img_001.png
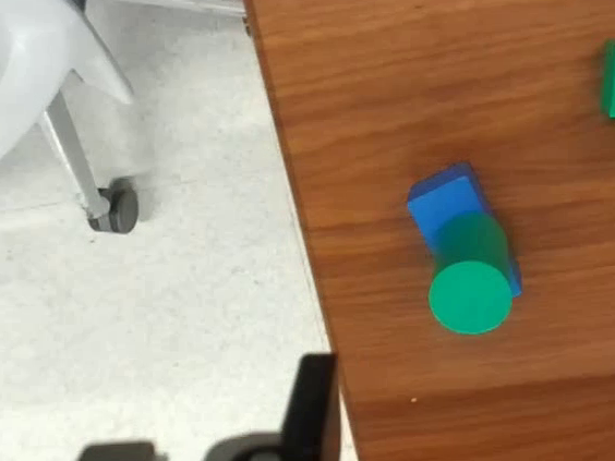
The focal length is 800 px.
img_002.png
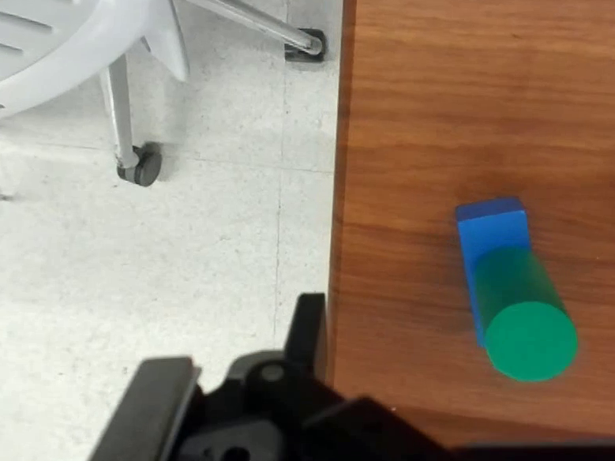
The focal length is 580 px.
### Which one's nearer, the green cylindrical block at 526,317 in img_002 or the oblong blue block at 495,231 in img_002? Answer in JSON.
{"estimate": "green cylindrical block"}

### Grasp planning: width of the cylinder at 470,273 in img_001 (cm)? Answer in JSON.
{"estimate_cm": 2.5}

